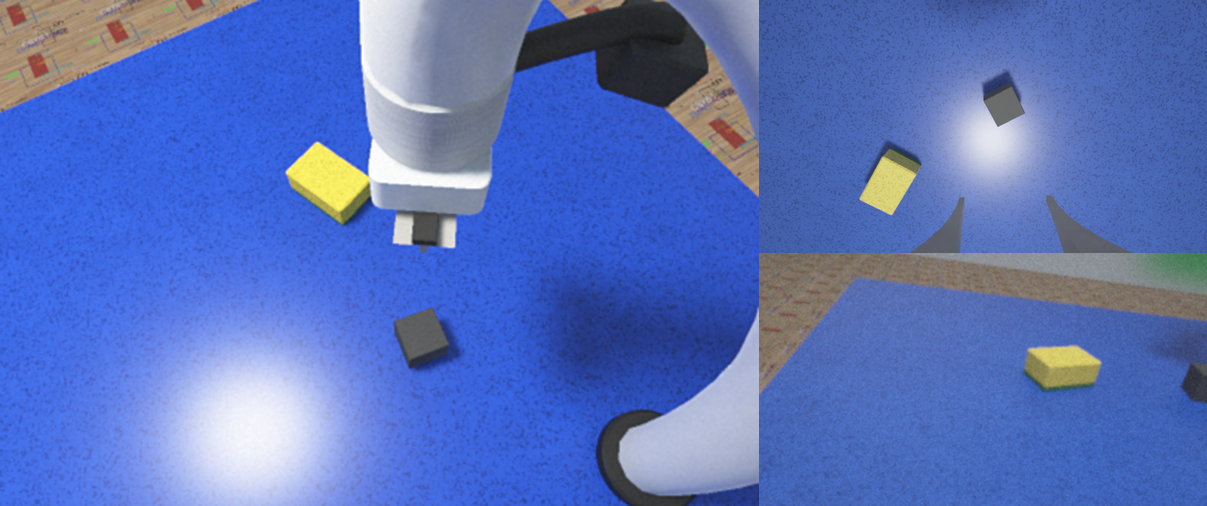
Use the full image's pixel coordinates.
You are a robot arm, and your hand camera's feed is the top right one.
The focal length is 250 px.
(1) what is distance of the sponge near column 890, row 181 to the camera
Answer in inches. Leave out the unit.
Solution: 14.6
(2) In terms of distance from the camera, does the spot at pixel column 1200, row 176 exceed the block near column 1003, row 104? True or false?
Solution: true
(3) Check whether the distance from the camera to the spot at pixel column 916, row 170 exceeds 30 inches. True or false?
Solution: false
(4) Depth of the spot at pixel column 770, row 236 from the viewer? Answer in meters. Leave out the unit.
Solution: 0.446
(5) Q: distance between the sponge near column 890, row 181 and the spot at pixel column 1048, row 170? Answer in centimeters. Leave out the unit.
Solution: 24.9
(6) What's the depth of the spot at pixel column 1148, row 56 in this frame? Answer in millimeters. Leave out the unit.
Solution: 356
